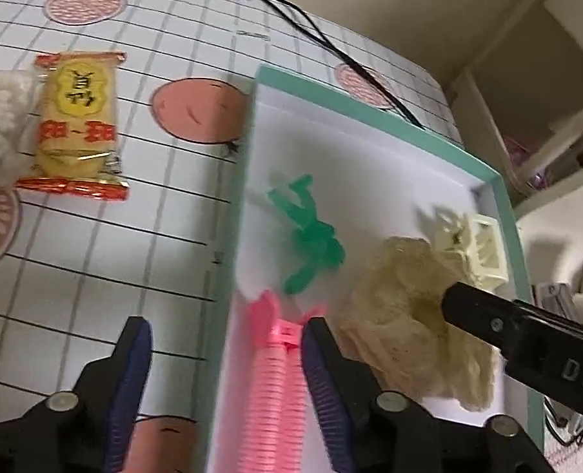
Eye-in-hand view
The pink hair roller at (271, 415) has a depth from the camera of 6 inches.
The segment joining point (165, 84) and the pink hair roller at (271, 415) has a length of 8 inches.
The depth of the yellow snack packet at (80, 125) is 7 inches.
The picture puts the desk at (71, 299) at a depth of 6 inches.
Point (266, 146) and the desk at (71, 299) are 6 inches apart.
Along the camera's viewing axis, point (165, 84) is 9 inches out.
